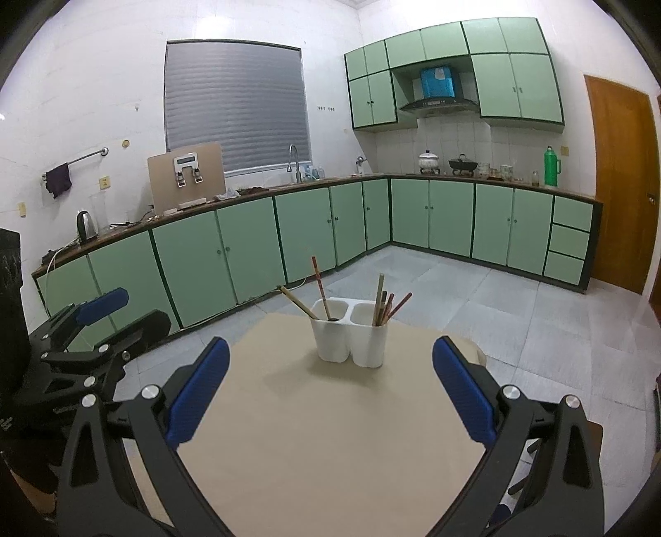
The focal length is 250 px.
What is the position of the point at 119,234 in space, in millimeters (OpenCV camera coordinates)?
(-1216, -207, 1060)

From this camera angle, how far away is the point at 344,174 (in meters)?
2.788

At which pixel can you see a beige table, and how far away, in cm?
[322, 433], 35.9 cm

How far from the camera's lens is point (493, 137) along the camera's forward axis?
1.910 metres

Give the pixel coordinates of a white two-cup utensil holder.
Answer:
[351,338]

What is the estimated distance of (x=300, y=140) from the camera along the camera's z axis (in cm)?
231.4

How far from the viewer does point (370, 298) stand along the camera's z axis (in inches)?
69.39

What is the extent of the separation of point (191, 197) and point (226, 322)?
0.900 metres

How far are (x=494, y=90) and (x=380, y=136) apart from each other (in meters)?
1.701

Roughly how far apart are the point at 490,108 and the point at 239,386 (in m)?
2.480

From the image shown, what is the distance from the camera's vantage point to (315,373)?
49.6cm

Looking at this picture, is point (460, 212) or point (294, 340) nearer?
point (294, 340)

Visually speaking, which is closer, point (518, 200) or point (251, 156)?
point (518, 200)

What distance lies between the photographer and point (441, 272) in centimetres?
202.5

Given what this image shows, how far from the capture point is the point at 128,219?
143.7 centimetres

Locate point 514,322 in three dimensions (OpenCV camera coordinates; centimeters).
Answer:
(114.6, 33.0, 125.6)

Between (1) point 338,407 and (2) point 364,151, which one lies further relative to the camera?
(2) point 364,151

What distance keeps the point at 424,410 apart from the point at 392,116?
2.716 metres

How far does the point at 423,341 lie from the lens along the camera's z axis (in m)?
0.548
